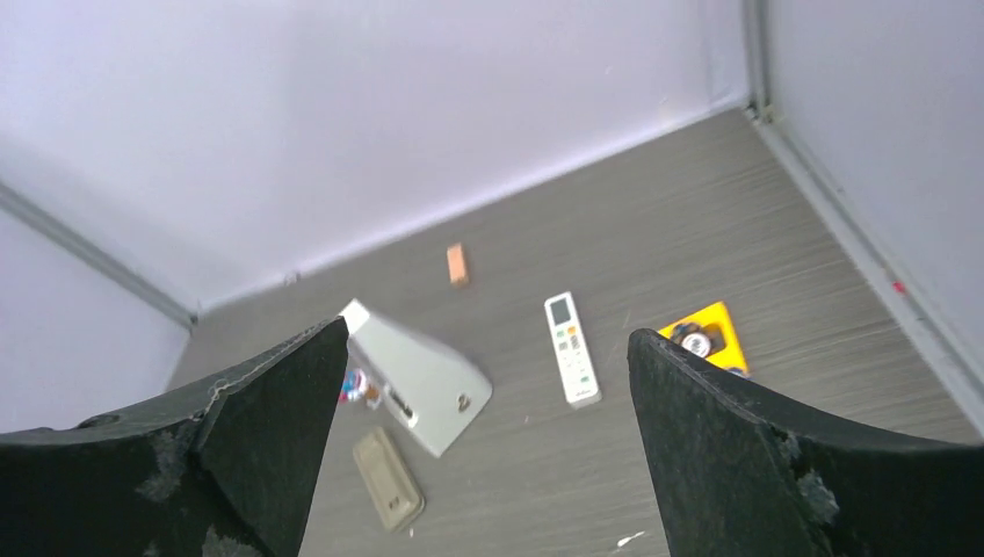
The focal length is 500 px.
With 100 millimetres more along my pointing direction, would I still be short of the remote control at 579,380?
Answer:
yes
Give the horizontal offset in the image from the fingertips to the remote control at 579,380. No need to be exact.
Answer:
9 centimetres right
